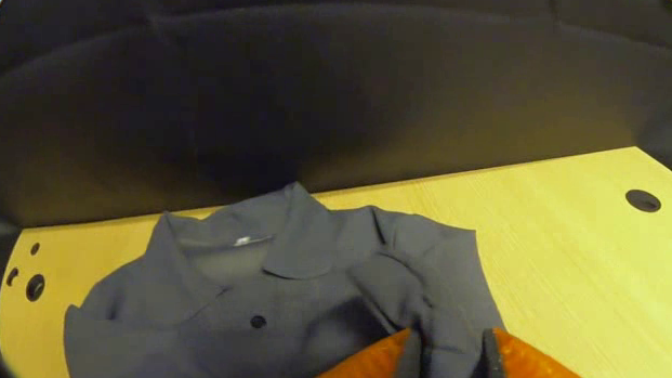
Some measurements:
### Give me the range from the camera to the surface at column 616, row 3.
I'd say 21 cm.

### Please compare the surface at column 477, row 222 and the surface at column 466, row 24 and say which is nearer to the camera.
The surface at column 466, row 24.

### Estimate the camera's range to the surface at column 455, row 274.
Somewhere near 27 cm.

